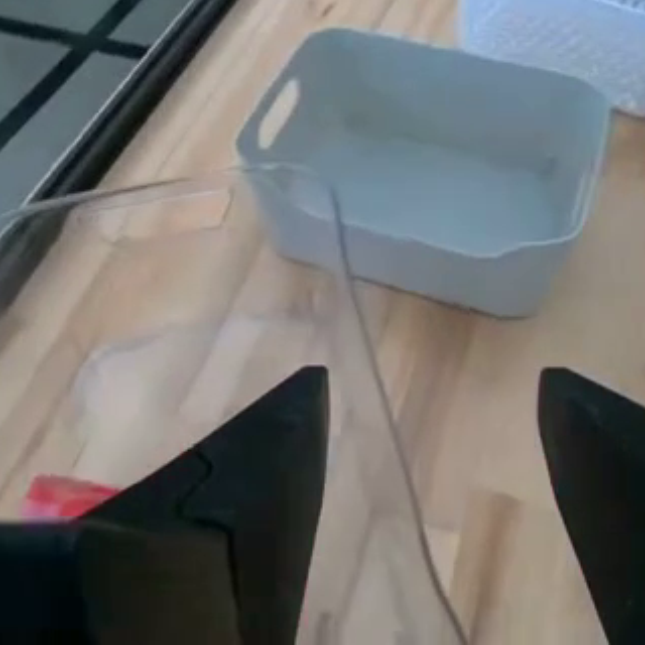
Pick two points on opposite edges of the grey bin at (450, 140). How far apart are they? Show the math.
Actual span ≈ 15.5 cm
Opposite edges: (383, 282), (447, 49)
Apparent span = √((447 - 383)² + (282 - 49)²) = 242 px
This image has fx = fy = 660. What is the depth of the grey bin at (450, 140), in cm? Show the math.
Depth = focal length × actual span / apparent span = 660 × 15.5 / 242 = 42.3 cm
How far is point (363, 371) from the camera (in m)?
0.369
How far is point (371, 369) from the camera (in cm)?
36.9
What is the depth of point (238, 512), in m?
0.063
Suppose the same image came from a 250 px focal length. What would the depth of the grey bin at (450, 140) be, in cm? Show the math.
Depth = focal length × actual span / apparent span = 250 × 15.5 / 242 = 16.0 cm
